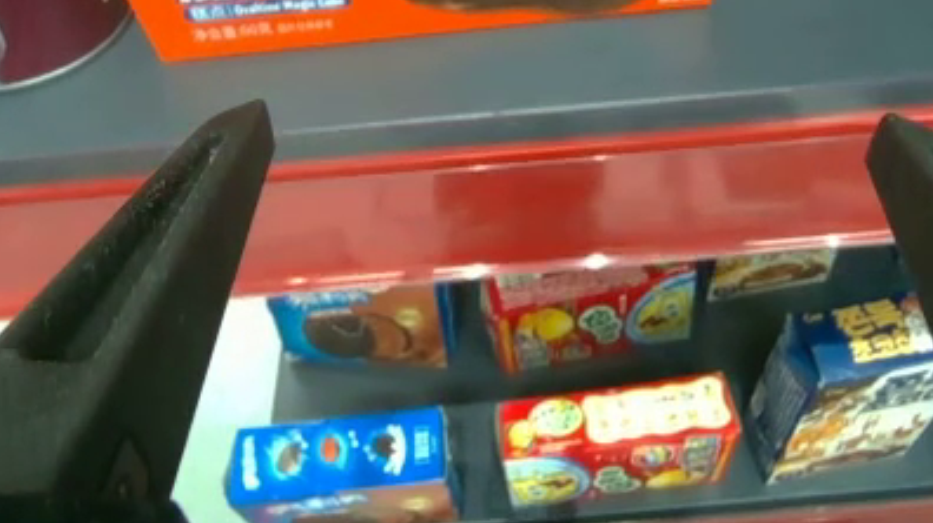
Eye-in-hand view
[request] What distance separates the red pack at (642, 437) from the camera, in m?
[reply] approximately 0.46 m
[request] Whats the length of the red pack at (642, 437)
Report lengths in m.
[reply] approximately 0.14 m
